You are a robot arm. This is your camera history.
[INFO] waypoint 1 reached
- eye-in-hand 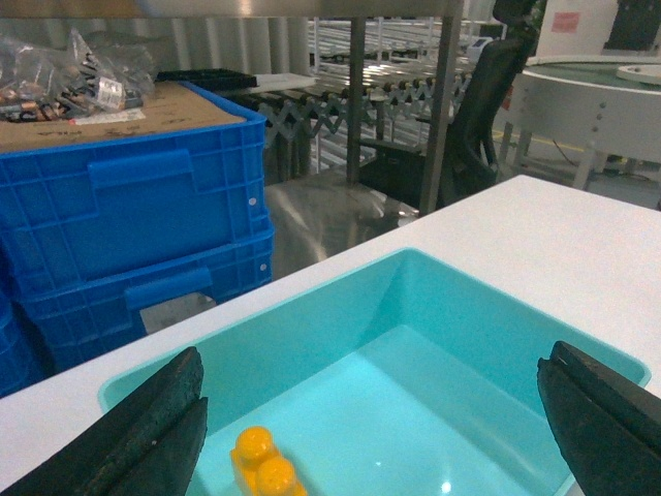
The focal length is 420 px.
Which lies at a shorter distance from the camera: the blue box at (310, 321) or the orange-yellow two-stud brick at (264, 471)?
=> The orange-yellow two-stud brick
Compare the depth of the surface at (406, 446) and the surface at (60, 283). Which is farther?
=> The surface at (60, 283)
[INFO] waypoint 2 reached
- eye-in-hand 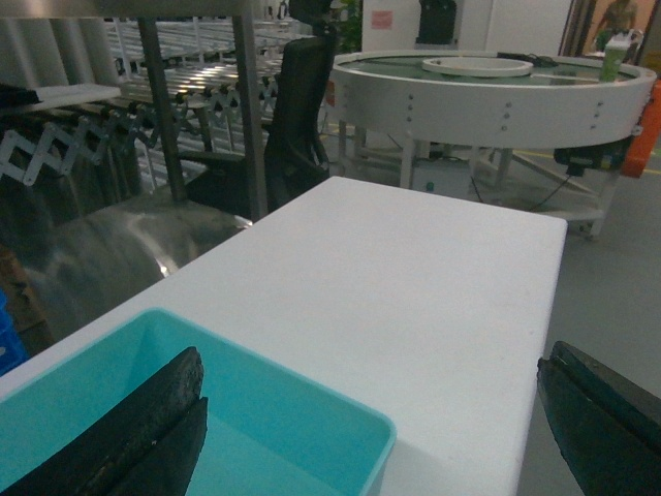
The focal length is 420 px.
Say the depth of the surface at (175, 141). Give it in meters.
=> Approx. 1.390 m
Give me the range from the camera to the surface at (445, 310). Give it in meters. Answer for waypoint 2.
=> Approx. 0.527 m
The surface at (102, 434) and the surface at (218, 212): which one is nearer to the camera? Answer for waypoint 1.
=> The surface at (102, 434)
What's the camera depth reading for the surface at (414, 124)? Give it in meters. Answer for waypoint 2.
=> Approx. 1.728 m
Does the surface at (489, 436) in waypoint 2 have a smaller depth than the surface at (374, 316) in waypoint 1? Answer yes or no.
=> Yes
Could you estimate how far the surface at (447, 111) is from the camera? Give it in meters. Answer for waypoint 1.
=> Approx. 1.211 m
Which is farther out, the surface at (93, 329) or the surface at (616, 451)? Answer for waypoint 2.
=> The surface at (93, 329)
